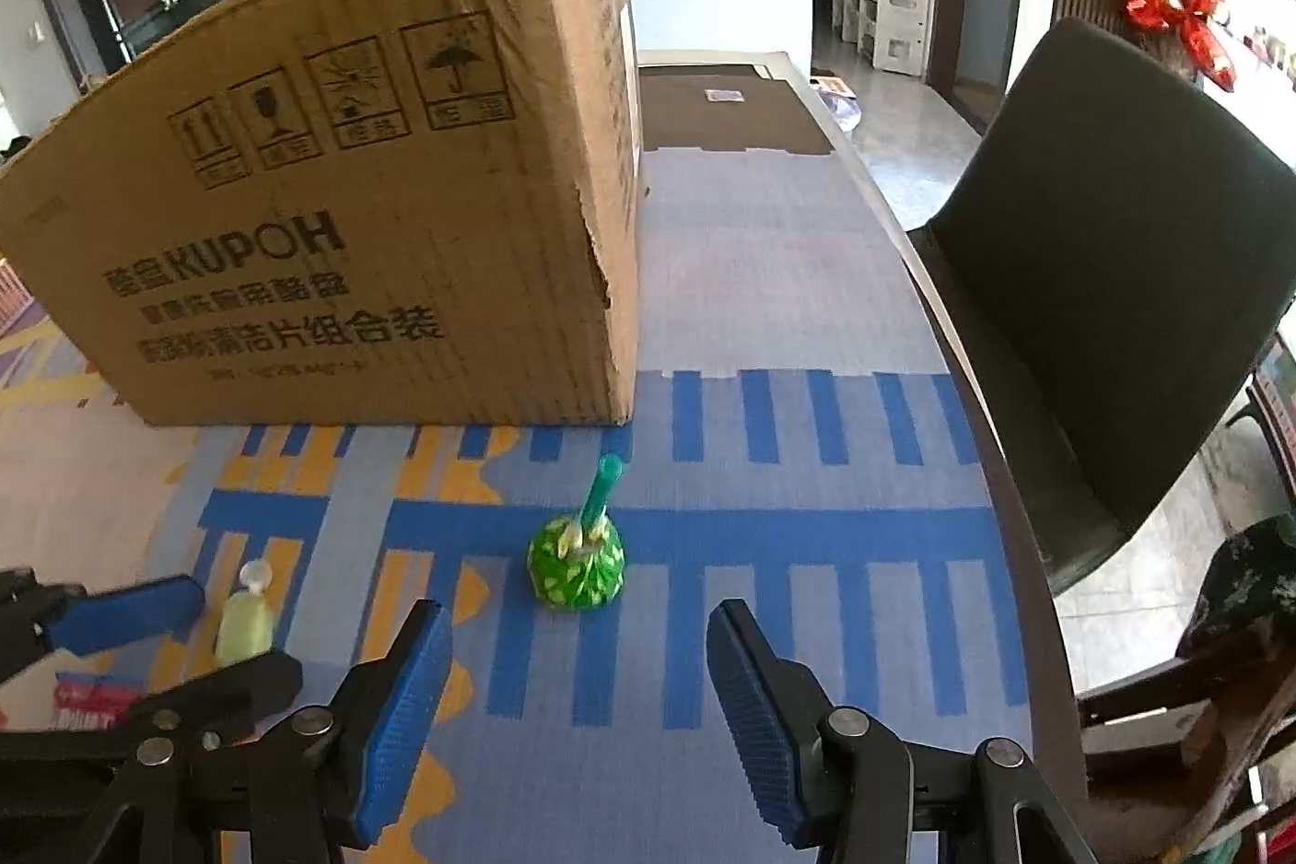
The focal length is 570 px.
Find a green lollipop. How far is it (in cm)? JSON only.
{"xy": [573, 557], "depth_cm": 13.5}
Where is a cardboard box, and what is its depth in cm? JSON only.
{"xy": [358, 195], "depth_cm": 11.0}
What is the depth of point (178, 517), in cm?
18.9
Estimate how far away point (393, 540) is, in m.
0.171
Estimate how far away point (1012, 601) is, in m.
0.128
